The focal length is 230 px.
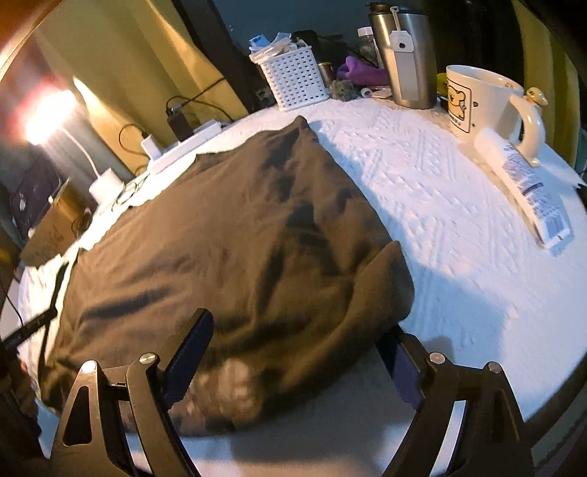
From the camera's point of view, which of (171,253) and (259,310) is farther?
(171,253)

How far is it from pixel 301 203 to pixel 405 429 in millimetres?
171

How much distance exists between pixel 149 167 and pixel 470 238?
0.560 meters

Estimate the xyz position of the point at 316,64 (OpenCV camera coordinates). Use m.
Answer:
(0.044, -0.333, 0.298)

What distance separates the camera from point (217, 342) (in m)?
0.133

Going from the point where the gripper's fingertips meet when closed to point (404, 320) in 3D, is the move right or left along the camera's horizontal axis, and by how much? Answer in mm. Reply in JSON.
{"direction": "right", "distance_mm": 61}

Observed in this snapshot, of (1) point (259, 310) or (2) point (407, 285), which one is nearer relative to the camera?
(2) point (407, 285)

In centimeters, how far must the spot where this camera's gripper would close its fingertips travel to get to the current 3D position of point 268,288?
2.1

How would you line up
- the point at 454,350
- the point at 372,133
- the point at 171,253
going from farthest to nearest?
1. the point at 372,133
2. the point at 171,253
3. the point at 454,350

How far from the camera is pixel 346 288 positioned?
0.124m

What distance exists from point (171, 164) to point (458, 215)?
0.505 m

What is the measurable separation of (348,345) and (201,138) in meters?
0.486

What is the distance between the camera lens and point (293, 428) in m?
0.095

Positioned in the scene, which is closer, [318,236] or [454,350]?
[454,350]

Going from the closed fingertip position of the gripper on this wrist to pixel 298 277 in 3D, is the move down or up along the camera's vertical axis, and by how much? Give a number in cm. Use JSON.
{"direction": "up", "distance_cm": 2.1}

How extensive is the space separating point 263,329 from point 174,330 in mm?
76

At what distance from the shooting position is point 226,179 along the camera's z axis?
0.812 feet

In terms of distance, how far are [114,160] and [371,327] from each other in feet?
2.204

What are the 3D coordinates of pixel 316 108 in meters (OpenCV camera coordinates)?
(0.043, -0.251, 0.336)

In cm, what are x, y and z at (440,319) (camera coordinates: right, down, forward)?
(8.2, 3.8, 10.2)

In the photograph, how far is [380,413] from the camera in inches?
3.39

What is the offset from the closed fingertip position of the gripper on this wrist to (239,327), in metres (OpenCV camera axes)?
(-0.034, 0.011, 0.004)

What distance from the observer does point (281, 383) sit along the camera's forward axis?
106 mm

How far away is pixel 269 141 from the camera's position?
0.845ft

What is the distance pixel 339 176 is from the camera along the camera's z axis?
0.603 ft

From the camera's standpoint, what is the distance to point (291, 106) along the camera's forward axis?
0.360 meters

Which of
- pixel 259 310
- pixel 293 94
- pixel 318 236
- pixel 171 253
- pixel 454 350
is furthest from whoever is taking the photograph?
pixel 293 94
